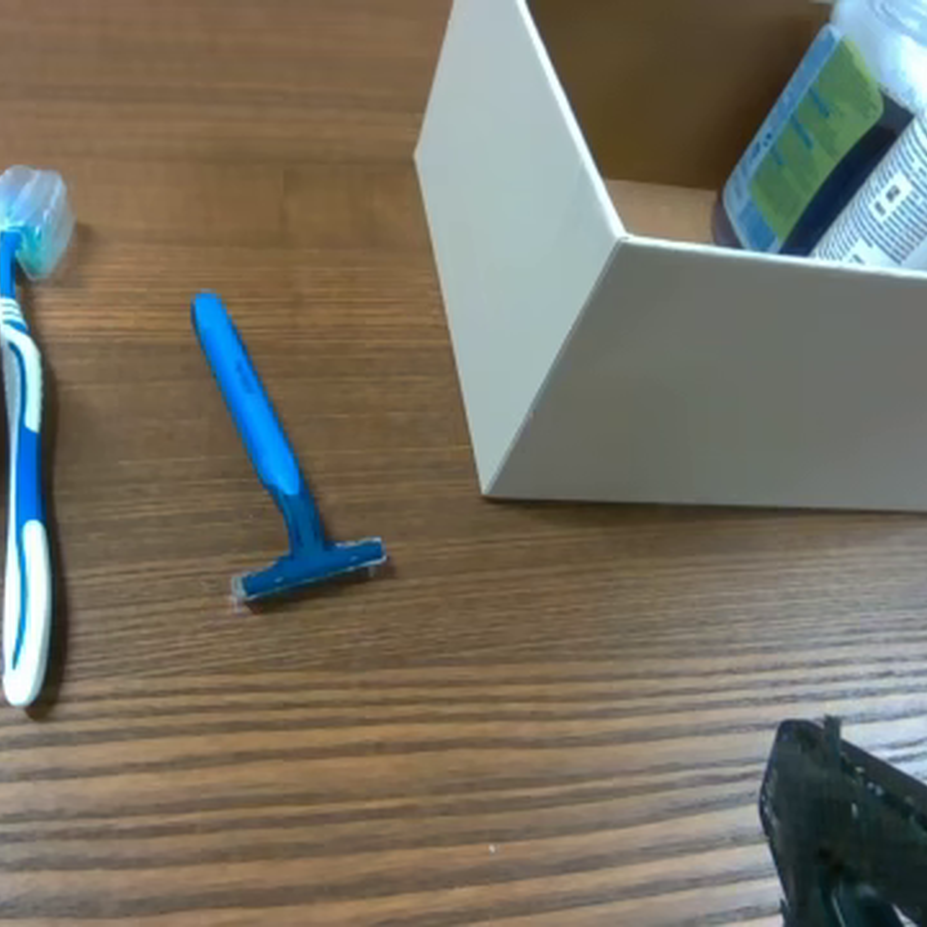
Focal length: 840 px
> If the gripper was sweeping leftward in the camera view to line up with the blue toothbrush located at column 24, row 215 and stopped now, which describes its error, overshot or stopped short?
stopped short
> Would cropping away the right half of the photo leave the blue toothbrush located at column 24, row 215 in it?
yes
